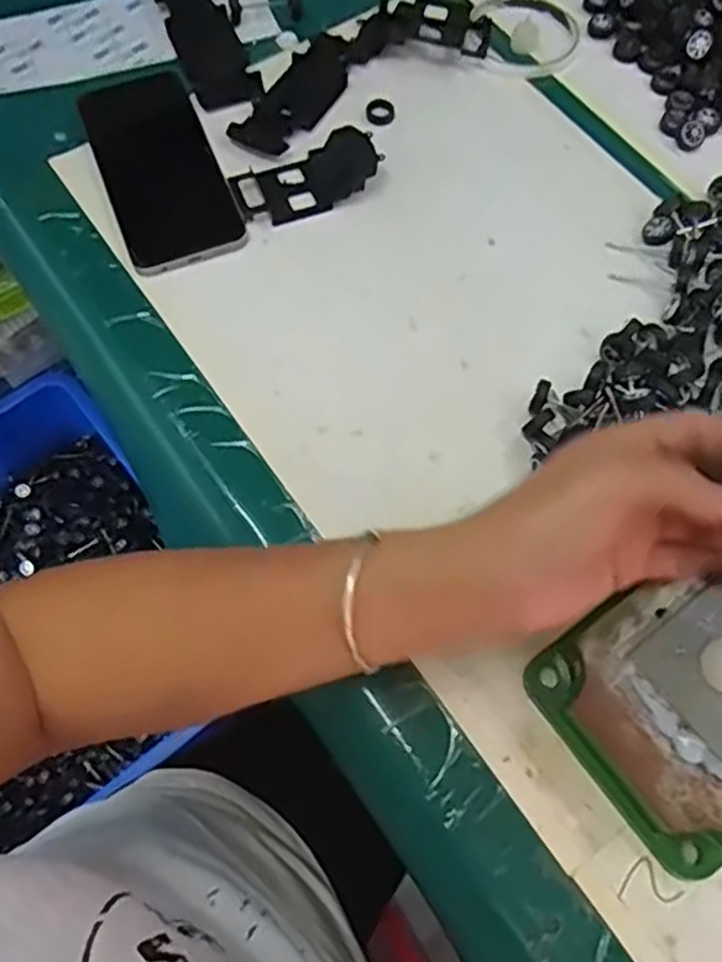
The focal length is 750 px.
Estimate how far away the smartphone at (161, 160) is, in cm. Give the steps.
Edges: (131, 80), (196, 260)
True size parallel to the image plane ≈ 12.7 cm
Size in the image = √((196 − 131)² + (260 − 80)²) = 191 px
Depth = focal length × true size / size in the image = 750 × 12.7 / 191 = 49.9 cm
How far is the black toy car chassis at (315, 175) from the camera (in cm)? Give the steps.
Edges: (240, 212), (376, 149)
True size parallel to the image plane ≈ 9.7 cm
Size in the image = √((376 − 240)² + (212 − 149)²) = 150 px
Depth = focal length × true size / size in the image = 750 × 9.7 / 150 = 48.5 cm
